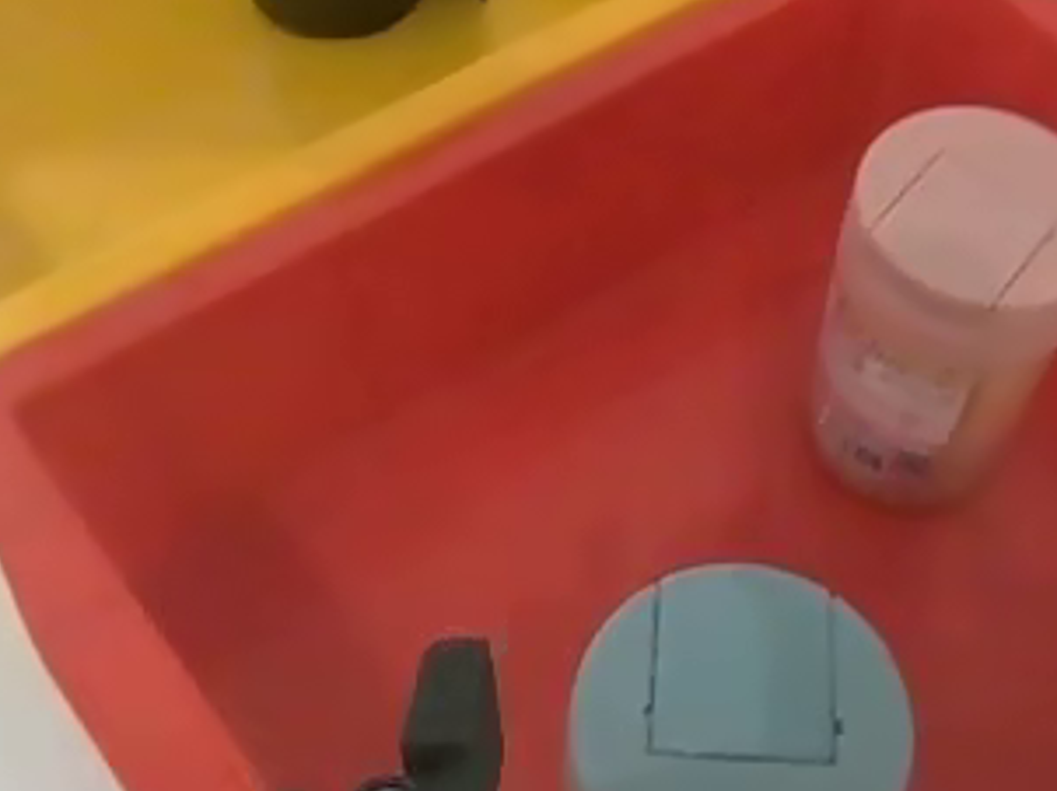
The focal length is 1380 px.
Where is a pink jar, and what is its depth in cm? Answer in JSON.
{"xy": [953, 309], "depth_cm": 24.7}
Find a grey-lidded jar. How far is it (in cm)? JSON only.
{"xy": [733, 729], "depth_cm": 19.4}
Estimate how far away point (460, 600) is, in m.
0.290
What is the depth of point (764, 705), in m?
0.196
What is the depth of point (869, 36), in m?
0.336
